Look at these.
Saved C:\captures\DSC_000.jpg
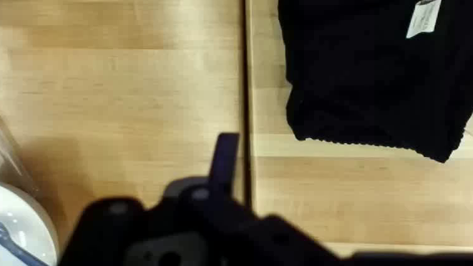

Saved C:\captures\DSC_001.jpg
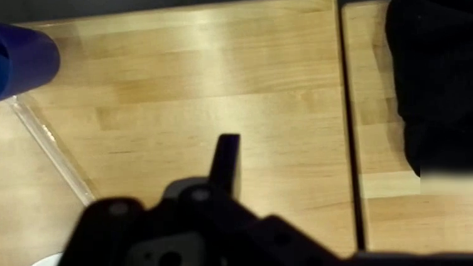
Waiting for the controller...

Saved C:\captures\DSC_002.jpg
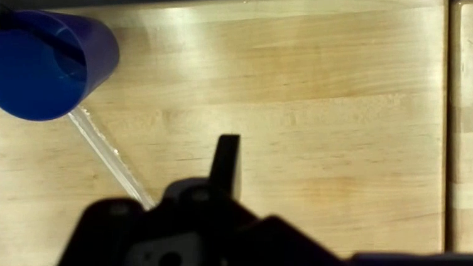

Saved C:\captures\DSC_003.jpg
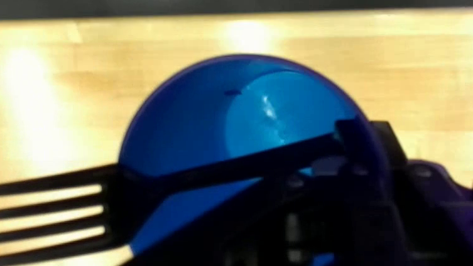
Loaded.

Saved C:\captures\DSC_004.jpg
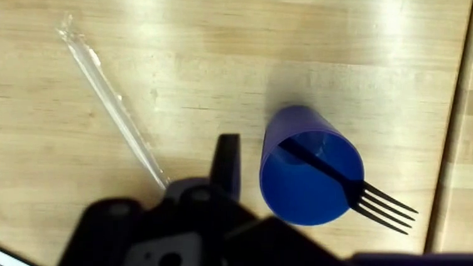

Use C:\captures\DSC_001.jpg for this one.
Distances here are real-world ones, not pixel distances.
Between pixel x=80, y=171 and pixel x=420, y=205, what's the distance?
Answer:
14.8 inches
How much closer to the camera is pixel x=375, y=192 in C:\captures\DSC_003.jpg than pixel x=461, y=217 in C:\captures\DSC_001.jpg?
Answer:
13.9 inches
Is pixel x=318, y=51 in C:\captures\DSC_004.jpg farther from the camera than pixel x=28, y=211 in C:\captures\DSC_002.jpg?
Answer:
no
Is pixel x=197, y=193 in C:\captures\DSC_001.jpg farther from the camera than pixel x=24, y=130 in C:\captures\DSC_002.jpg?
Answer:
no
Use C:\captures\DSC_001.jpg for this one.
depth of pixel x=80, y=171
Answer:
21.3 inches
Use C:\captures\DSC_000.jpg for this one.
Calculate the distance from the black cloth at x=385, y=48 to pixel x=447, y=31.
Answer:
2.5 inches
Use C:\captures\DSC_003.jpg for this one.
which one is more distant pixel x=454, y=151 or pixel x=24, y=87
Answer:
pixel x=24, y=87
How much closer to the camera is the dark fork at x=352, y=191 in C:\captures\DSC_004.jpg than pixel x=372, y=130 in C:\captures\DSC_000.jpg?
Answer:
2.7 inches
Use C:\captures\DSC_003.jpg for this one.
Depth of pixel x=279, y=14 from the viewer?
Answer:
14.5 inches
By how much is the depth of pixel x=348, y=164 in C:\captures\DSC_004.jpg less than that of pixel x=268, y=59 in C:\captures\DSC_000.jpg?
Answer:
4.4 inches
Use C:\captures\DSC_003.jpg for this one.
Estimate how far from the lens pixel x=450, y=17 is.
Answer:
13.2 inches
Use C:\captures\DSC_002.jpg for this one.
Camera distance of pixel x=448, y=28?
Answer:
15.8 inches
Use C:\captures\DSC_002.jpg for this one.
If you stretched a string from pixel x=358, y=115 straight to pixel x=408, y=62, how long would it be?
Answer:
2.6 inches
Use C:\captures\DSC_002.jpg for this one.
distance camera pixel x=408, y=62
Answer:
16.1 inches
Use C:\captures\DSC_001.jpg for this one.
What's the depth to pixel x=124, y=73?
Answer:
20.0 inches
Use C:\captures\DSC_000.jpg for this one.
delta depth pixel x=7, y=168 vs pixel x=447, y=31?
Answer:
7.0 inches
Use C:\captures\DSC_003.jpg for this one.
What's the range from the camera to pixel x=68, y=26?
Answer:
16.2 inches
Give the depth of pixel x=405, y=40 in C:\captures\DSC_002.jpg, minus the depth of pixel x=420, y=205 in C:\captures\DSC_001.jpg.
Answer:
-2.8 inches
